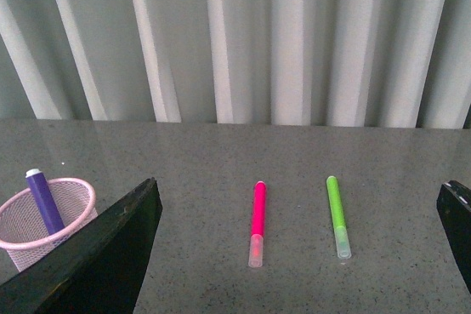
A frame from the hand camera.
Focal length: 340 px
Which horizontal and vertical shift centers the end effector on the green marker? Use a full sentence.
Answer:
Before approaching the green marker, the arm must first move 8.1cm right and 25.6cm down.
Where is the purple pen at pixel (36, 178) left-right relative to the gripper fingers, and how far? Use a full sentence.
Answer:
To be in line with the purple pen at pixel (36, 178), the fingertips should slide 23.6cm left.
How far ahead of your fingertips is the purple pen at pixel (36, 178), counting only the way the gripper faces? Use a full sentence.
Answer:
The fingertips would come level with the purple pen at pixel (36, 178) after a forward move of 17.9cm.
Robot, how far are your fingertips from the pink pen at pixel (260, 190)? Use a full sentence.
Answer:
From the end effector fingertips to the pink pen at pixel (260, 190) it is 37.6cm.
